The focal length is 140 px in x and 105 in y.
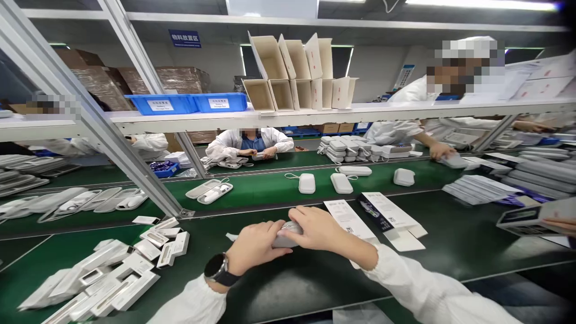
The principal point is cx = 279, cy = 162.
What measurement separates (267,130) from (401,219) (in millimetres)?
968

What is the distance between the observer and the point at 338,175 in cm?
79.4

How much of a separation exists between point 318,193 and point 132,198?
892 millimetres

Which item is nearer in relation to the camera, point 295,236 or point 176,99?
point 295,236

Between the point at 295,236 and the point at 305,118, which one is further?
the point at 305,118

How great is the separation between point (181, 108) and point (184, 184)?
0.640 m

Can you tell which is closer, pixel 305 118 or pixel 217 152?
pixel 305 118

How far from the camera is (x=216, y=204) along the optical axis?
2.135ft

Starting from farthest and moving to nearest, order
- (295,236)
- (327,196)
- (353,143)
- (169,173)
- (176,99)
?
(353,143)
(169,173)
(327,196)
(176,99)
(295,236)

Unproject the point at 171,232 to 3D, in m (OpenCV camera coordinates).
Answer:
(-0.384, 0.331, 0.497)

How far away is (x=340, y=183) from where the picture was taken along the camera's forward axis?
28.41 inches

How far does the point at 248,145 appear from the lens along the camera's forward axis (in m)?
1.079

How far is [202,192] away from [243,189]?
199mm

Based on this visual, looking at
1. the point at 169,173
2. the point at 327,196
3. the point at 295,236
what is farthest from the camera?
the point at 169,173

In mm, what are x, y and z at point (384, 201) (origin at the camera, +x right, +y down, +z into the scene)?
(432, 213, 575)

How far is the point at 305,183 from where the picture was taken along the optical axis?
727 millimetres

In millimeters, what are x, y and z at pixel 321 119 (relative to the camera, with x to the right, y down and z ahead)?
(124, -167, 415)

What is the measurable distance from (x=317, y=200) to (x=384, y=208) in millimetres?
251

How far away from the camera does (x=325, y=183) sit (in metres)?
0.779

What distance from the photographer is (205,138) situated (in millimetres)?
2893

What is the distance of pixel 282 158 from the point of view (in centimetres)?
127.1

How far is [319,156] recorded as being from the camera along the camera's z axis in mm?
1185

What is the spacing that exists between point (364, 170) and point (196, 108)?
36.45 inches
